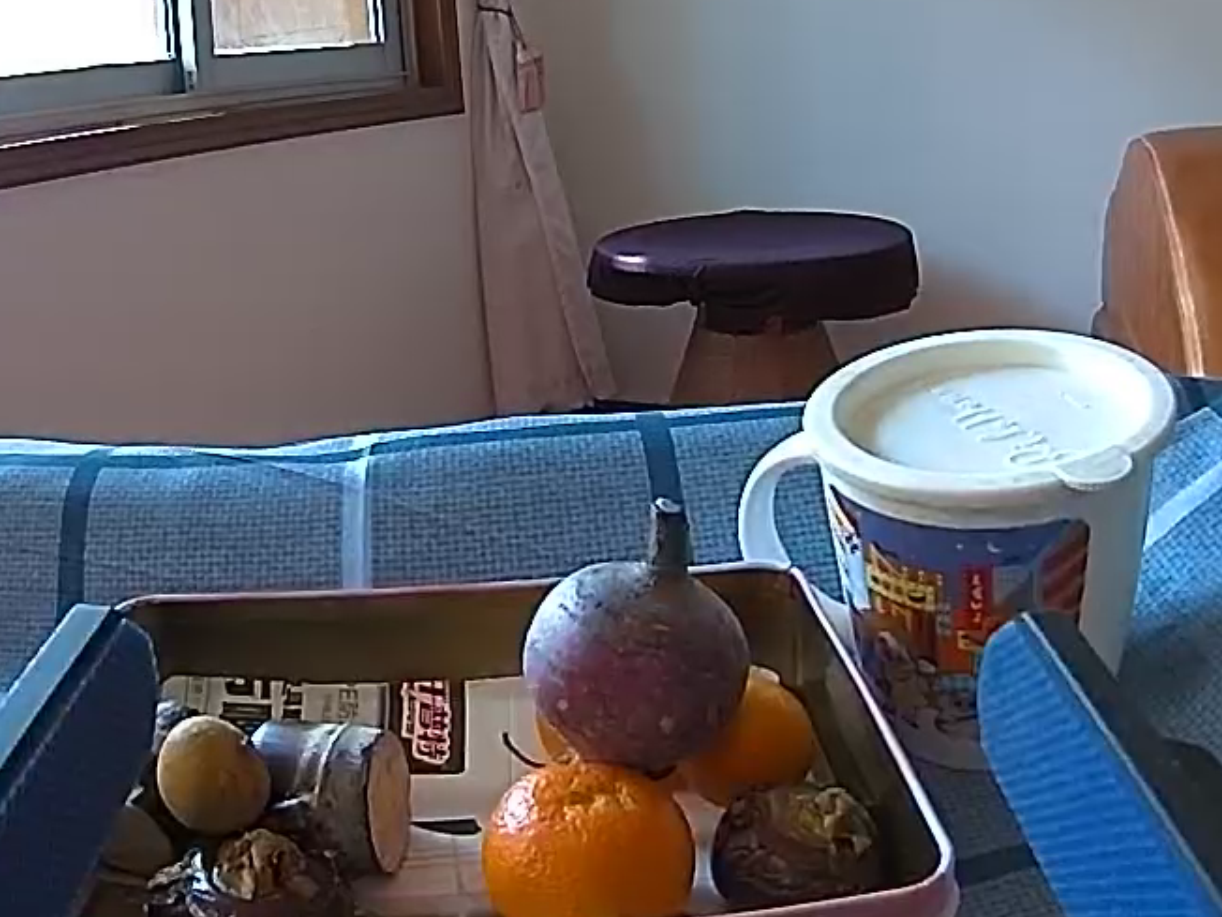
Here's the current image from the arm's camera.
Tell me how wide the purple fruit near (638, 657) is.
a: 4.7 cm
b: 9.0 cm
a: 4.7 cm
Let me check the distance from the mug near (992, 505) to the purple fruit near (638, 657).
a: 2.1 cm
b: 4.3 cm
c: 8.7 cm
c: 8.7 cm
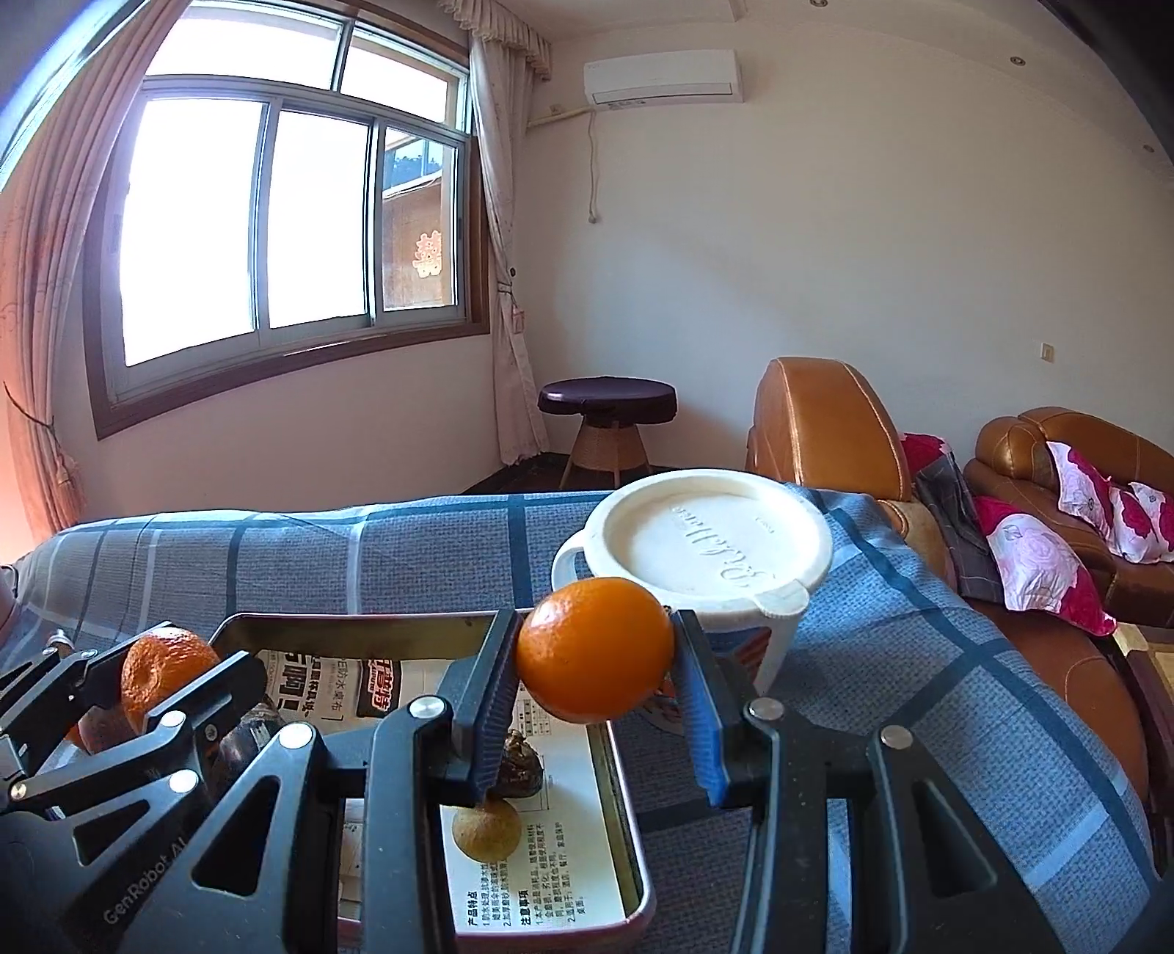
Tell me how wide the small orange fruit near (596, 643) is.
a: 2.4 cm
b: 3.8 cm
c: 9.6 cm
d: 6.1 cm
b: 3.8 cm
